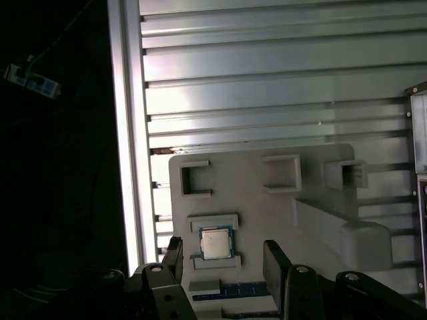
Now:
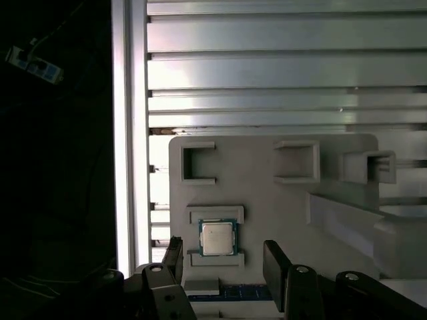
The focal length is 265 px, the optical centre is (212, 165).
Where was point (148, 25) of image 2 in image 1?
[144, 57]
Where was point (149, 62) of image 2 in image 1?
[146, 90]
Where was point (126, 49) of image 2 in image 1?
[125, 79]
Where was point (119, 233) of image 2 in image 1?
[128, 243]
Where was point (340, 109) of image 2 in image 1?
[319, 123]
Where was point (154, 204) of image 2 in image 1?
[158, 216]
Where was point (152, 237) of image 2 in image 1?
[158, 245]
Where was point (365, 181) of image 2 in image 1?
[341, 187]
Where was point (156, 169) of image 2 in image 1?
[158, 185]
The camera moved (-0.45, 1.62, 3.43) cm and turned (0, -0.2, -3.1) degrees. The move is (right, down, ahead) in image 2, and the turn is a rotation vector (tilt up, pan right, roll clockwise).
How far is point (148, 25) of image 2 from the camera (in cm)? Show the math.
In image 1: (144, 57)
Lens distortion: small
With the camera's turn undone = (144, 57) rotated by (0, 0.2, 3.1) degrees = (151, 54)
Shift in y = 54 - 25 = 29 px
Pixels from centre = 54 - 165 = -111 px
Depth = (focal length · move down - pixels from centre · move ahead) / shift = (265 · 1.62 - (-111) · 3.43) / 29 = (429.3 - (-380.73)) / 29 = 810.03 / 29 = 27.9 cm
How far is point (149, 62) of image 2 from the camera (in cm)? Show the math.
In image 1: (146, 90)
Lens distortion: small
With the camera's turn undone = (146, 90) rotated by (0, 0.2, 3.1) degrees = (151, 87)
Shift in y = 87 - 62 = 25 px
Pixels from centre = 87 - 165 = -78 px
Depth = (focal length · move down - pixels from centre · move ahead) / shift = (265 · 1.62 - (-78) · 3.43) / 25 = (429.3 - (-267.54)) / 25 = 696.84 / 25 = 27.9 cm
